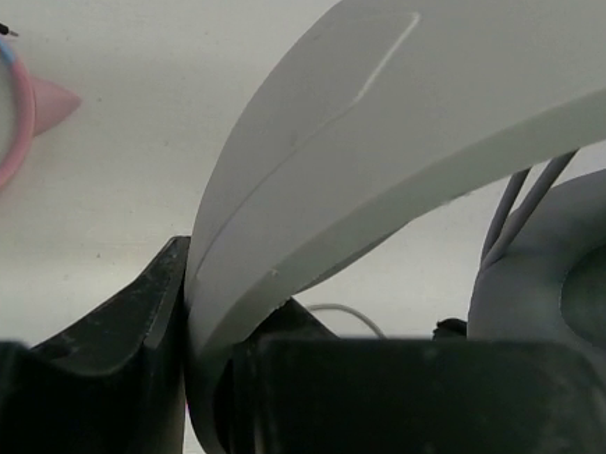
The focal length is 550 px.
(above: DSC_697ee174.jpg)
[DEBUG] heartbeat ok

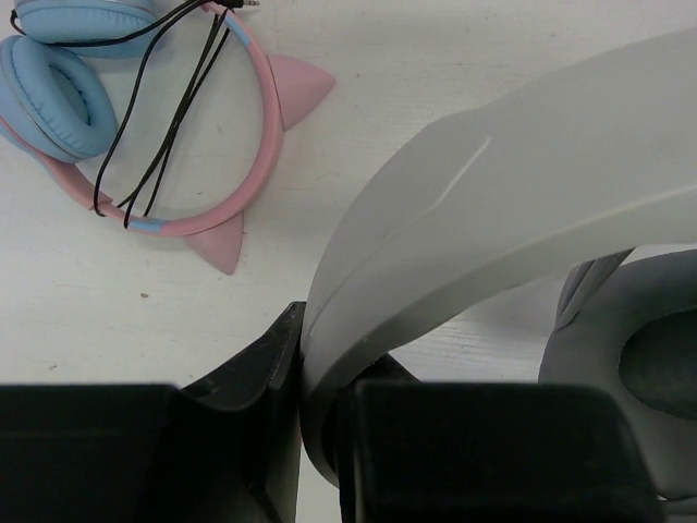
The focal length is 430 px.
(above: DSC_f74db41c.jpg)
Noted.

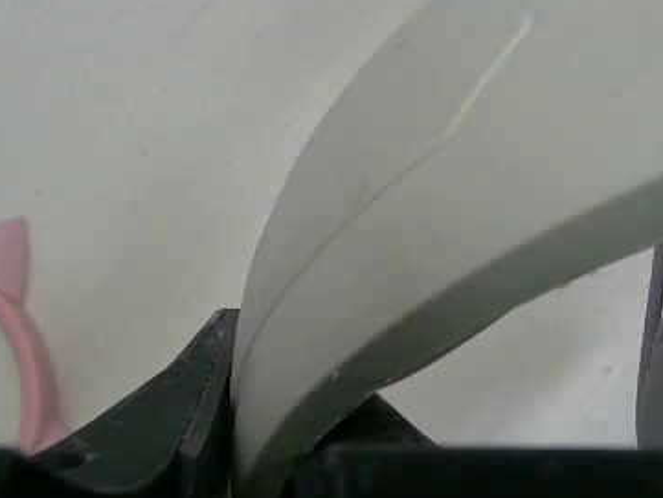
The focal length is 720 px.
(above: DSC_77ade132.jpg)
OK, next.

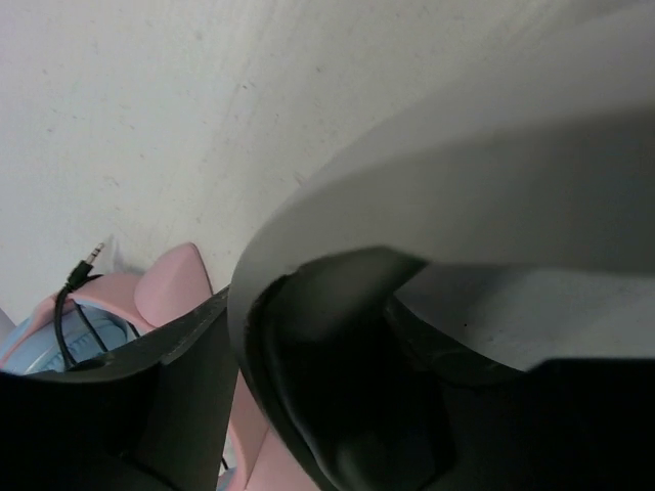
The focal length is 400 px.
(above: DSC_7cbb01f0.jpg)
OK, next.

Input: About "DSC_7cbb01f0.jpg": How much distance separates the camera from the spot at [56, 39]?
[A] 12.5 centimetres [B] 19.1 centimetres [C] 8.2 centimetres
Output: B
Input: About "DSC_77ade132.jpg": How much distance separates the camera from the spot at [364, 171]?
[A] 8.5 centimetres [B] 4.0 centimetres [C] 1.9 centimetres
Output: A
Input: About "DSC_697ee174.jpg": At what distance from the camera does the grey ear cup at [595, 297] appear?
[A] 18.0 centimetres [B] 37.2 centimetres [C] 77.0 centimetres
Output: A
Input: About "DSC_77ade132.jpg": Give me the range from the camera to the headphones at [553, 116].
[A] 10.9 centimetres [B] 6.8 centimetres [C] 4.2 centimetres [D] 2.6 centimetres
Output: B
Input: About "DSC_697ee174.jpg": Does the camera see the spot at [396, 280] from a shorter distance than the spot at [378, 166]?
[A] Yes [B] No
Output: B
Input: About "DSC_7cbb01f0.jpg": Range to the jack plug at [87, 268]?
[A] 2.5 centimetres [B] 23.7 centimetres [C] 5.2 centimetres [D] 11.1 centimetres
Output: B
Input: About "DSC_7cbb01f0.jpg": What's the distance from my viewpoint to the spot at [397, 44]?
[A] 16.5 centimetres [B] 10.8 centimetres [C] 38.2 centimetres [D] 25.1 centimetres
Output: B
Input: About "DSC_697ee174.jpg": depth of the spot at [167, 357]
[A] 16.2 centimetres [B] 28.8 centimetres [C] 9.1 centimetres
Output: C
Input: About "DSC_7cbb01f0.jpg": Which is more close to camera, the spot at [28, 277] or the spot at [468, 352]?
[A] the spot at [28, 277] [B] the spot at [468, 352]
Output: B
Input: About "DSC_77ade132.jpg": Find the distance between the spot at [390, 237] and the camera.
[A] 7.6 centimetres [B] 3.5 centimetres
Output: A
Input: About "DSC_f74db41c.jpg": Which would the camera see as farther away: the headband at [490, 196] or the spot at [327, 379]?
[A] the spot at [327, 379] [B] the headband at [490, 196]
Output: A
